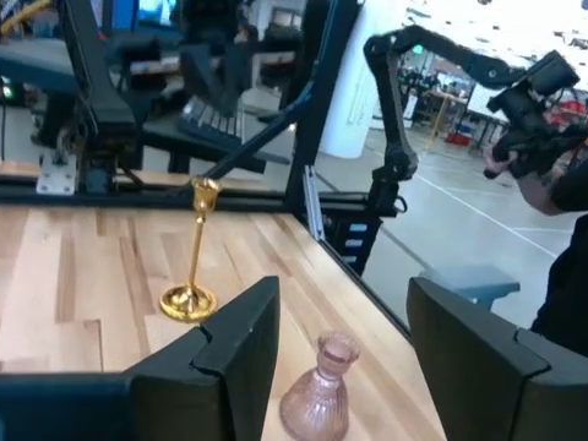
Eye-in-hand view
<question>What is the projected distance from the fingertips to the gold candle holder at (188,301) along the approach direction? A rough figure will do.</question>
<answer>32 centimetres from the fingertips.</answer>
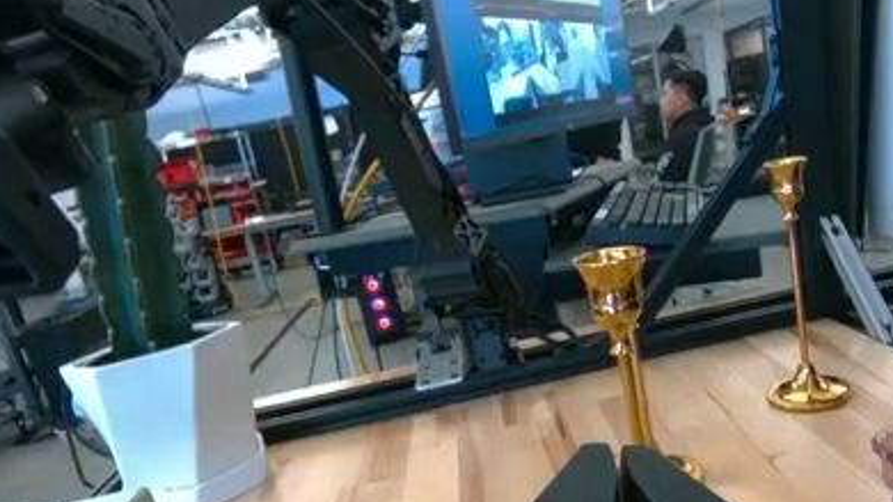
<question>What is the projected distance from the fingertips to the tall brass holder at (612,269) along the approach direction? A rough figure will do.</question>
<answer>24 centimetres from the fingertips.</answer>
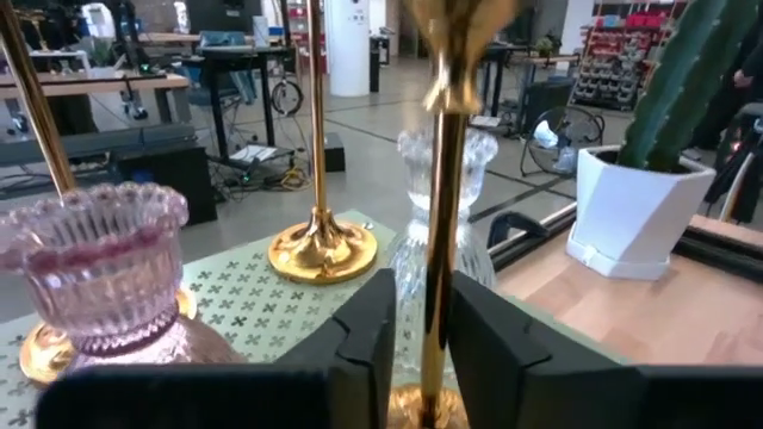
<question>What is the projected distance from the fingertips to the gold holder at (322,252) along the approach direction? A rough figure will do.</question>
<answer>11 centimetres from the fingertips.</answer>
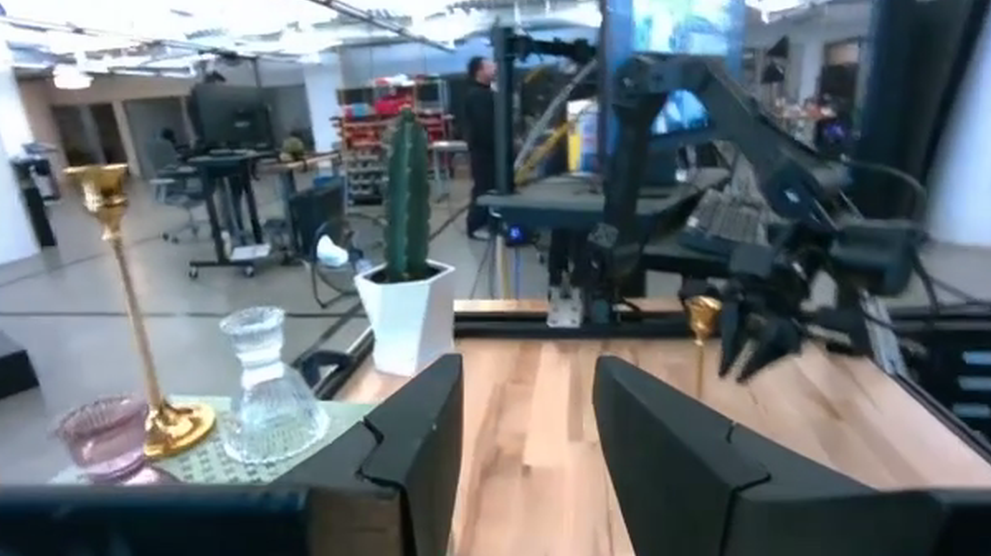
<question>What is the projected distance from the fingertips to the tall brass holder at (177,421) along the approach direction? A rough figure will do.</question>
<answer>19 centimetres from the fingertips.</answer>
